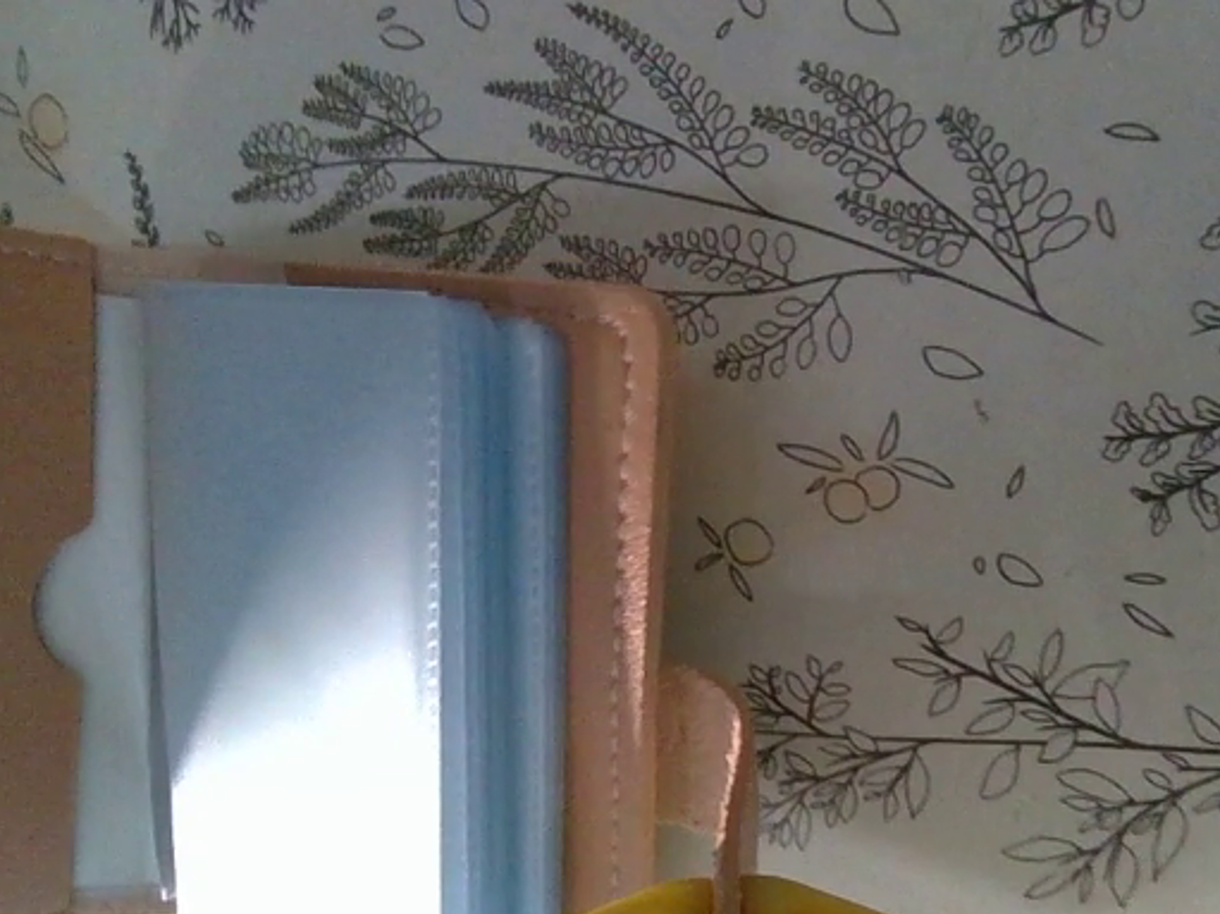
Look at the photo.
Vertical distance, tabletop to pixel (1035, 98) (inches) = 0.0
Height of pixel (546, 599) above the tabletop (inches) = 0.7
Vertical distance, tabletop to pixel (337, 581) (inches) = 0.8
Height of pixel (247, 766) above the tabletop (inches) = 0.7
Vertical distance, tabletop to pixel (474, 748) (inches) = 0.9
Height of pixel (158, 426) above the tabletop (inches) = 0.6
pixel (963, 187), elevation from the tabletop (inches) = 0.0
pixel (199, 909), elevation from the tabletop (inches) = 0.6
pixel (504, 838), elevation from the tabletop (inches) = 0.8
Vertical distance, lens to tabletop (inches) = 4.1
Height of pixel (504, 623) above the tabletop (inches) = 0.7
